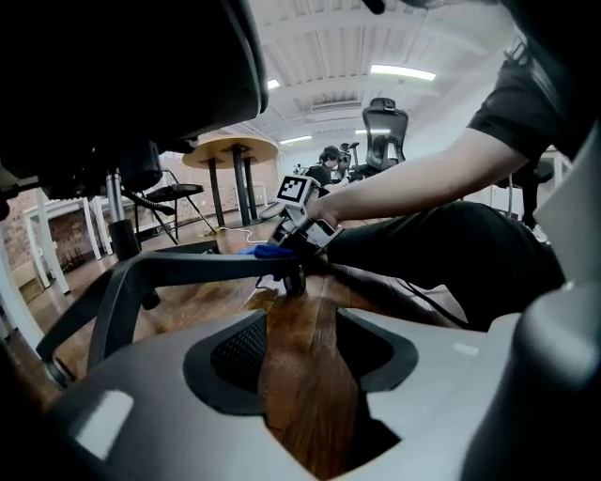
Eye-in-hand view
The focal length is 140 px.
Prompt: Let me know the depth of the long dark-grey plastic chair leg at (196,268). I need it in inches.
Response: 8.3 in

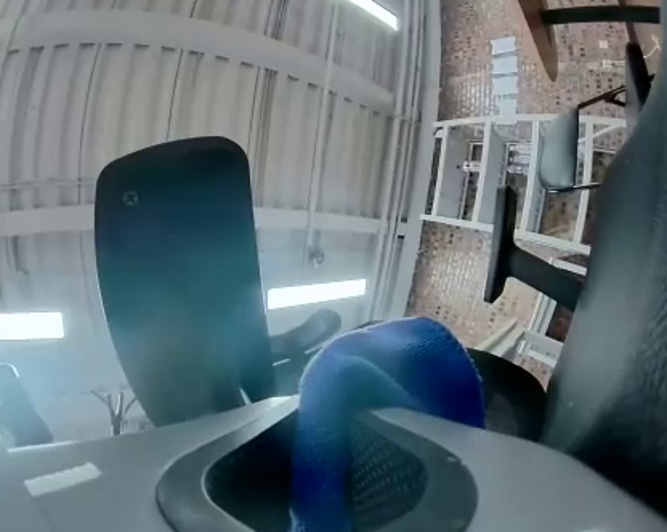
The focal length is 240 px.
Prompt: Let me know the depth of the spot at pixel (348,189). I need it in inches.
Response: 118.4 in

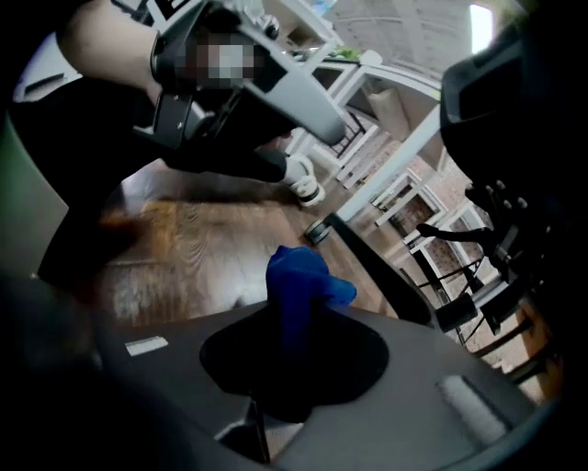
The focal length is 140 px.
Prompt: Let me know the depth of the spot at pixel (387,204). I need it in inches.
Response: 90.7 in

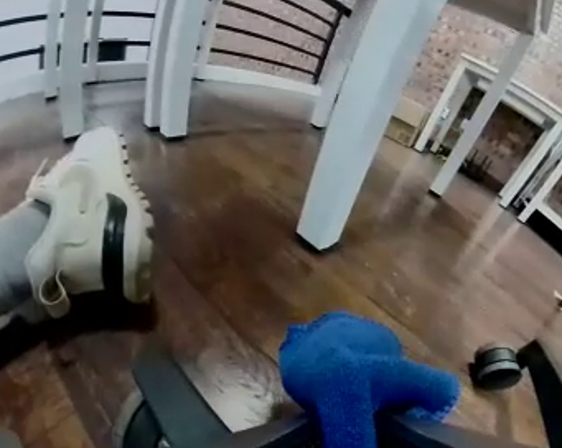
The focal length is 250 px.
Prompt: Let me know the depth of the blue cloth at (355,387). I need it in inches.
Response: 2.8 in

